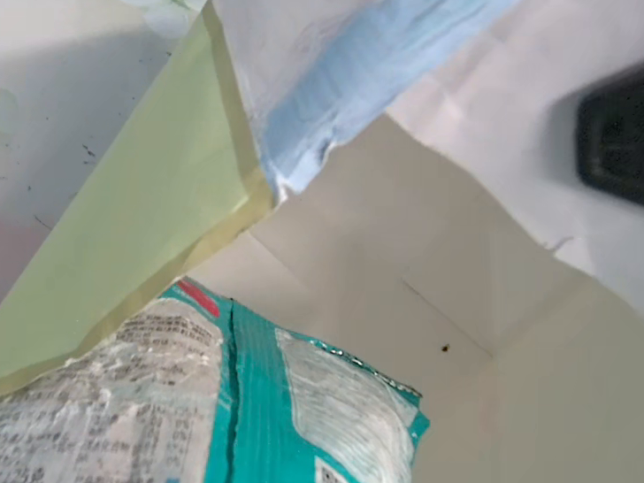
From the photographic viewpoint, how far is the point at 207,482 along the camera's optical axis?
0.091m

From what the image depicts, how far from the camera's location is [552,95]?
0.329 feet

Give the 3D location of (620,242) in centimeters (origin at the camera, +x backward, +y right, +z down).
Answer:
(-10.5, 4.5, 0.0)

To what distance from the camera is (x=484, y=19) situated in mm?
91

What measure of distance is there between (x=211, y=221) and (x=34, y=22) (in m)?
0.345

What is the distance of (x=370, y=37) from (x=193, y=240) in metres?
0.039

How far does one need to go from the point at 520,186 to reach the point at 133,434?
0.075 metres

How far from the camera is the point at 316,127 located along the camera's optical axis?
0.293 ft

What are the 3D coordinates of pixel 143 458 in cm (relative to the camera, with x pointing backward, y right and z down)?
(-9.0, -2.9, 3.2)

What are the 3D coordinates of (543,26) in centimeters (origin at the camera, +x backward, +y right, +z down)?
(-9.6, 3.1, -2.9)

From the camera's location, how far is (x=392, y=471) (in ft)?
0.396

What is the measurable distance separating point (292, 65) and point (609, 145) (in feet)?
0.155

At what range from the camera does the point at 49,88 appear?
33.6 cm

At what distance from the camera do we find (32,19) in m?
0.360

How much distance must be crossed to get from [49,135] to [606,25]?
300 millimetres

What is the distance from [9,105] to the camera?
315 mm

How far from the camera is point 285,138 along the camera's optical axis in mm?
90
